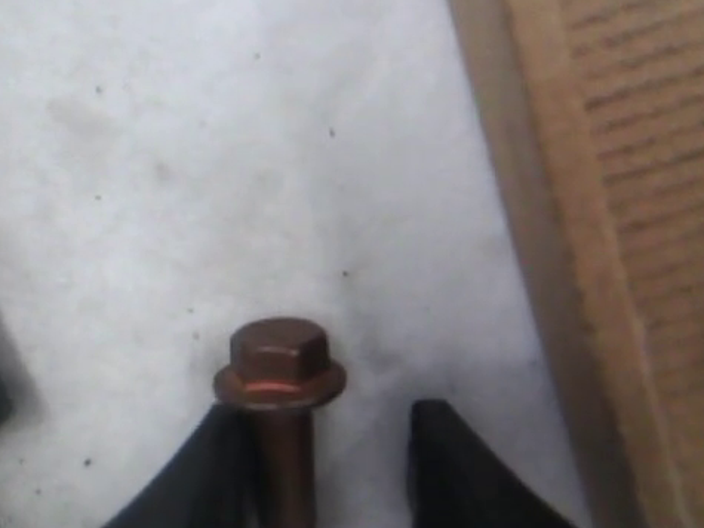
* **the copper bolt located at (x=286, y=417) z-depth:** 4.3 inches
* **the spot at pixel (x=463, y=451) z-depth:** 3.8 inches
* **the spot at pixel (x=11, y=238) z-depth:** 4.5 inches
* **the spot at pixel (x=390, y=436) z-depth:** 4.9 inches
* **the spot at pixel (x=580, y=199) z-depth:** 3.1 inches
* **the spot at pixel (x=105, y=476) z-depth:** 4.8 inches
* **depth reading for the spot at pixel (x=380, y=490):** 4.9 inches
